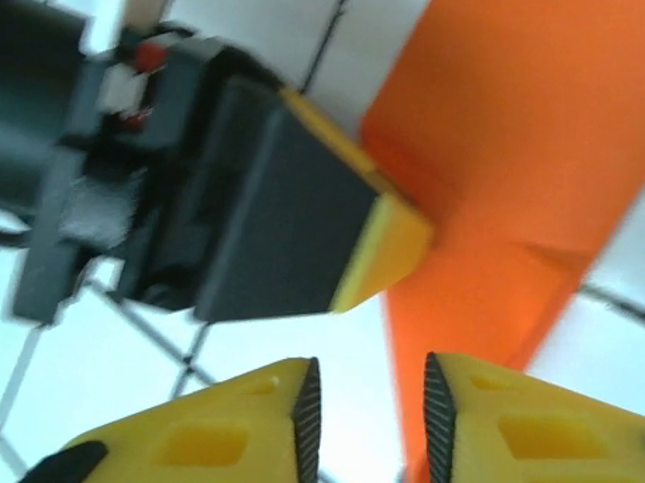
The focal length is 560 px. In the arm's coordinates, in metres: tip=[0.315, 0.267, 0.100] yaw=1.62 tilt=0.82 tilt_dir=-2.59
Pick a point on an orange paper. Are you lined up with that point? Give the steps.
Orange paper: at (573, 35)
Spot straight below the gripper: (506, 349)
Error right in the image ≈ 0.030 m
Error up in the image ≈ 0.096 m
Image right, in the arm's axes = (cos(yaw), sin(yaw)) = (cos(1.62), sin(1.62)) = (-0.049, 0.999)
Image up, in the arm's axes = (-sin(yaw), cos(yaw)) = (-0.999, -0.049)
Move = error right * image right + error up * image up = 0.030 * (-0.049, 0.999) + 0.096 * (-0.999, -0.049) = (-0.097, 0.025) m
New position = tip + move = (0.315, 0.267) + (-0.097, 0.025) = (0.218, 0.292) m
Length of the move = sqrt((-0.097)^2 + 0.025^2) = 0.100 m
Lined up (within 0.02 m)? 0.100 >= 0.02, so no
